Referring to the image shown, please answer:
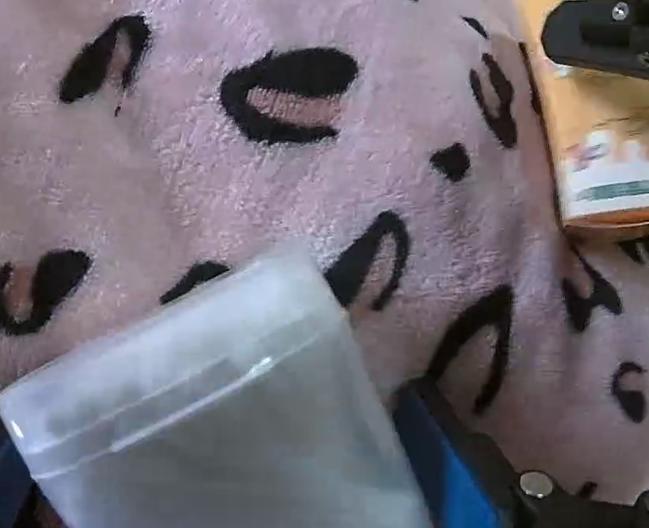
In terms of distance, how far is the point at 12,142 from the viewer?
0.285ft

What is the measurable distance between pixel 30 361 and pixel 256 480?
2.09 inches

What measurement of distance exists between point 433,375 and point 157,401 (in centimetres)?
7.0

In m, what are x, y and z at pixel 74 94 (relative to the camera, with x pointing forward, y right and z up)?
(0.095, -0.056, 0.039)

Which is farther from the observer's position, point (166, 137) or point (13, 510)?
point (166, 137)

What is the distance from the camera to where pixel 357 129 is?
0.385ft

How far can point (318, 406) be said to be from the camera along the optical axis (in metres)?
0.07

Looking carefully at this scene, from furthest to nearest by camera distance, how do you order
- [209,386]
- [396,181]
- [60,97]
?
[396,181] → [60,97] → [209,386]

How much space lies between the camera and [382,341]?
11.0 cm

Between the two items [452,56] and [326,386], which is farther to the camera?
[452,56]

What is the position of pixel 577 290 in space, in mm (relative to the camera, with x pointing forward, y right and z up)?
(135, 79, -8)

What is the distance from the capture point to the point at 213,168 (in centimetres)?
10.4

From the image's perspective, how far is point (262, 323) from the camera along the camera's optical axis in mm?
71

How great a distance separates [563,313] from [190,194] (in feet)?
0.36

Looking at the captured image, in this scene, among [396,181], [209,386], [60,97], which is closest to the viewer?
[209,386]

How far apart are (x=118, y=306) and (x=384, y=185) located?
6.8cm

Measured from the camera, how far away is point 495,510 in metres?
0.07

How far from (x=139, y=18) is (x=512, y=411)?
14.2cm

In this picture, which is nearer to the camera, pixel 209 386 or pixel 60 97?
pixel 209 386

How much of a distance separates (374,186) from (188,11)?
0.218 ft

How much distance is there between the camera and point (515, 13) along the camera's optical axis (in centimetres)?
16.4

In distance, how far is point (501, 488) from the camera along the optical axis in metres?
0.08

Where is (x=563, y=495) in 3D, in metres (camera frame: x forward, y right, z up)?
(0.075, 0.047, -0.042)
